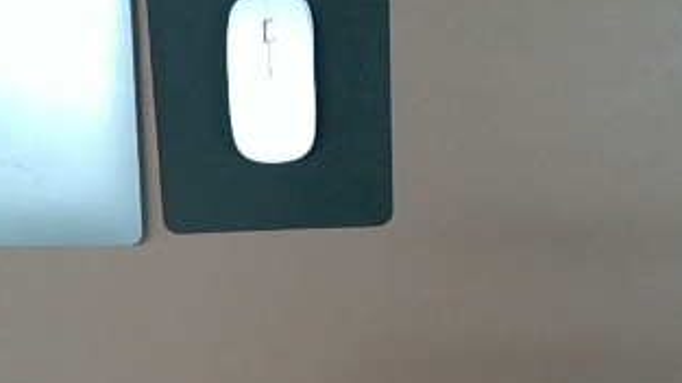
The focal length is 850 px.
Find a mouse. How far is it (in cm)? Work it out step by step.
Position in the image: (273, 105)
Edge pixels: (227, 76), (314, 76)
Span in pixels = 314 - 227 = 87 px
True span ≈ 5.8 cm
Distance = focal length · true span / span in pixels = 850 · 5.8 / 87 = 56.7 cm
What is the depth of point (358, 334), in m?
0.62
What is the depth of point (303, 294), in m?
0.61
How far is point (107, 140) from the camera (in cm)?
58.2
